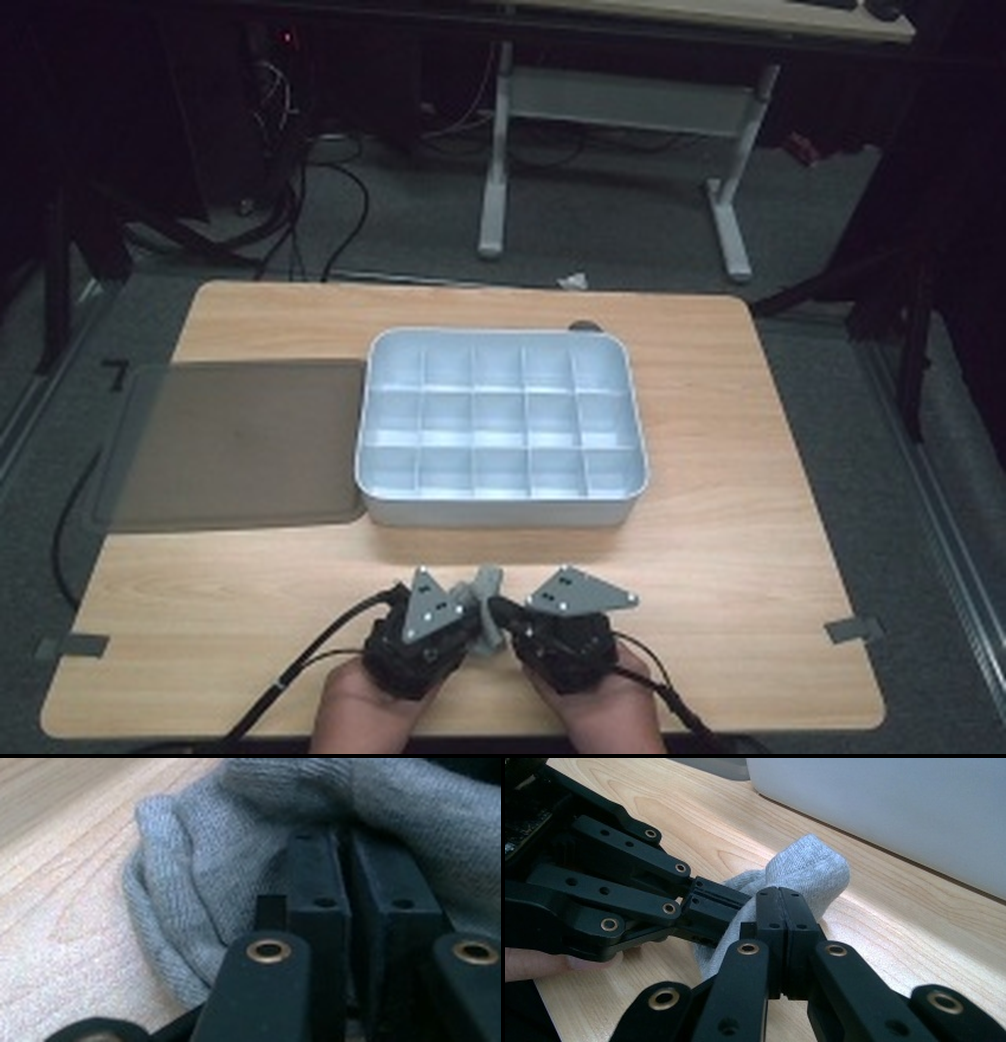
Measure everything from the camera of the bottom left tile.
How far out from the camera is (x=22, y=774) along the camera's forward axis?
0.452 ft

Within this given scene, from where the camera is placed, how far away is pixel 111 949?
117mm

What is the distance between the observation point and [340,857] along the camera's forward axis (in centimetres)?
8.8

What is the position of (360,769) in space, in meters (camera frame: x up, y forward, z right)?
(0.021, 0.081, 0.017)

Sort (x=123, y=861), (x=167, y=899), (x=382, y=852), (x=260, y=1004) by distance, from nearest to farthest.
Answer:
1. (x=260, y=1004)
2. (x=382, y=852)
3. (x=167, y=899)
4. (x=123, y=861)

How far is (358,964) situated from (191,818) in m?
0.041

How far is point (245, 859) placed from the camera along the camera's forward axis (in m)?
0.093

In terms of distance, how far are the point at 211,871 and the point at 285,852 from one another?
0.013m

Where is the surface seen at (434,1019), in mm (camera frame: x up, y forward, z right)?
(-15, 68, 23)

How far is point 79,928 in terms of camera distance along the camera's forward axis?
0.389ft

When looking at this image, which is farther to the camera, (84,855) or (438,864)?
(84,855)

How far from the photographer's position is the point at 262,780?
8.3 centimetres

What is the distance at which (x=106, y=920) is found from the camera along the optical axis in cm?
12.0

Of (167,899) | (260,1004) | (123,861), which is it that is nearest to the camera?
(260,1004)

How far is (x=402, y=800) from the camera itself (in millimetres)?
76

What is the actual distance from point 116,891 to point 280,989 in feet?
0.237

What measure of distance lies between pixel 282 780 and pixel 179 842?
27 mm

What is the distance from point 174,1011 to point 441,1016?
0.189ft

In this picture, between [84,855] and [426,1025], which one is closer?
[426,1025]

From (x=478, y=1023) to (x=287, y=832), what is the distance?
4.8 centimetres

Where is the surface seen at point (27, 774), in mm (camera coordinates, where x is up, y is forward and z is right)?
(33, 138, -57)

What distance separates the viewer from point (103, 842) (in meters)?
0.129
